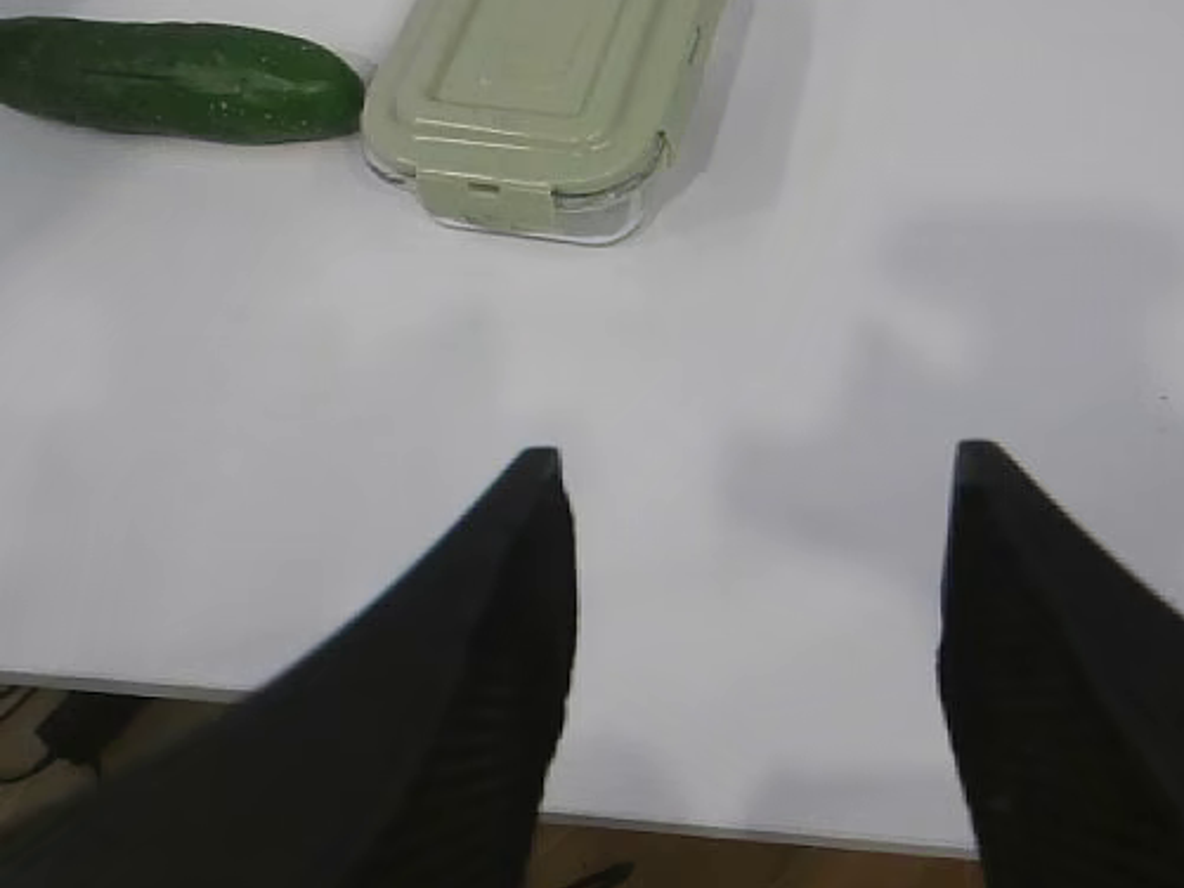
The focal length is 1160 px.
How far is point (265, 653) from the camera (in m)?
0.35
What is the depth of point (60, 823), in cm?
6.1
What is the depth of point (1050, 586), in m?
0.09
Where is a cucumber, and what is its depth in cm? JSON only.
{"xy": [239, 86], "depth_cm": 43.5}
